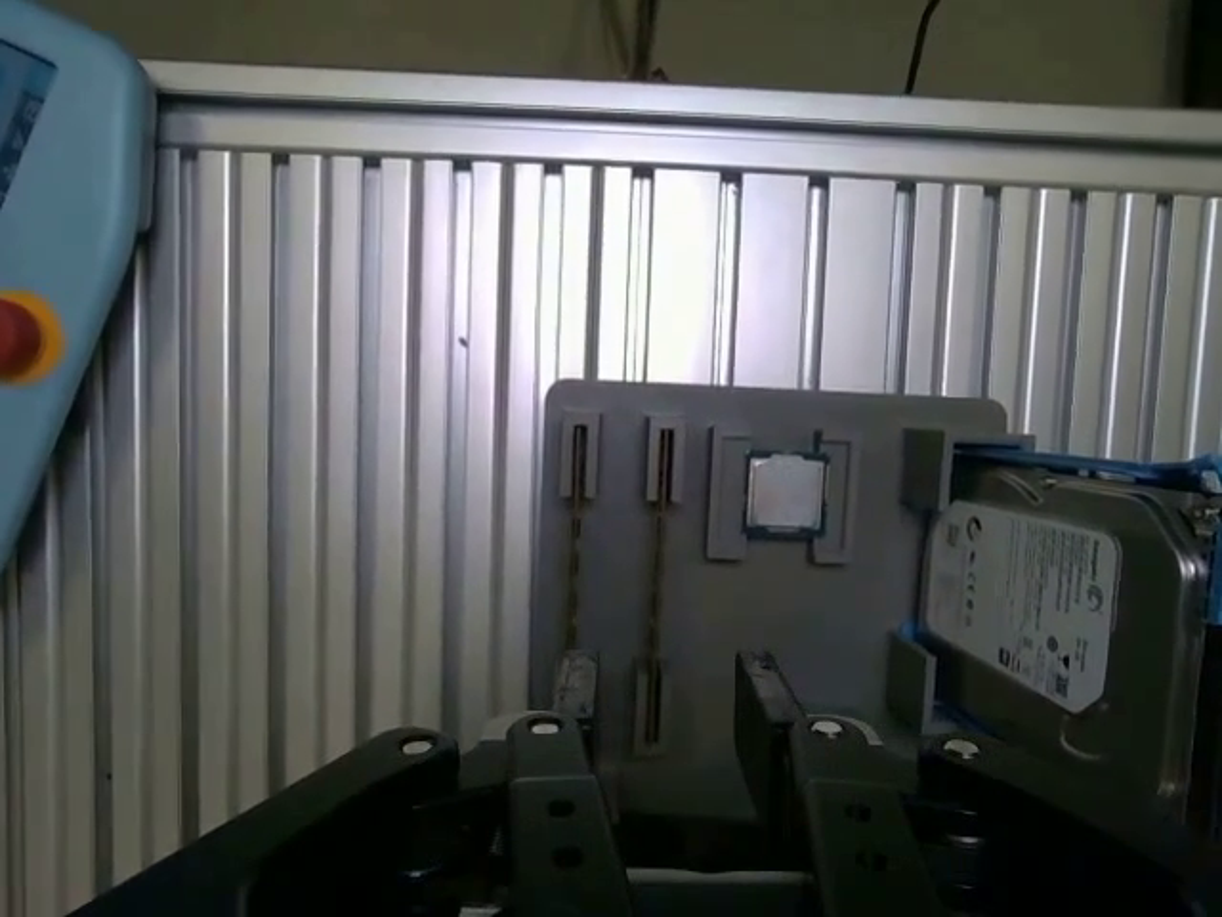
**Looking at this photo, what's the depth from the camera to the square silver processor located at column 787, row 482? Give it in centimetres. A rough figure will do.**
~32 cm

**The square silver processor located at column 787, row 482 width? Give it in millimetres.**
~33 mm

